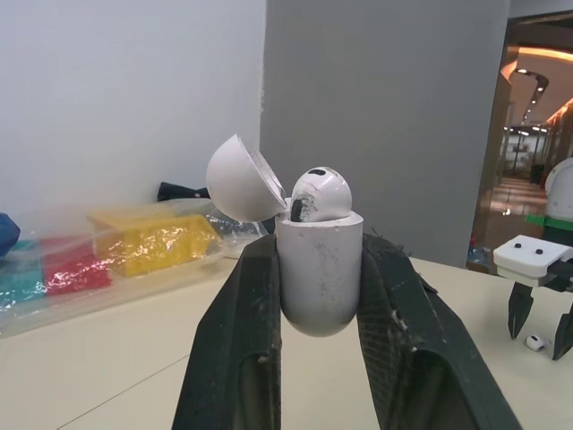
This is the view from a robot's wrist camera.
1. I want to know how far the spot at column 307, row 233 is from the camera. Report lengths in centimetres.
7.6 centimetres, roughly.
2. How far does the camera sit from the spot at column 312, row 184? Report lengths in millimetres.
Close to 81 millimetres.
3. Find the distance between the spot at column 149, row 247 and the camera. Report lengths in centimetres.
Close to 45.4 centimetres.
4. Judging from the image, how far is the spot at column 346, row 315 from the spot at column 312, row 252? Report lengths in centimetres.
Around 1.8 centimetres.
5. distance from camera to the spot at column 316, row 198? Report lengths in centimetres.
Maybe 7.9 centimetres.
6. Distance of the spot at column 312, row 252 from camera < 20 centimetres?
yes
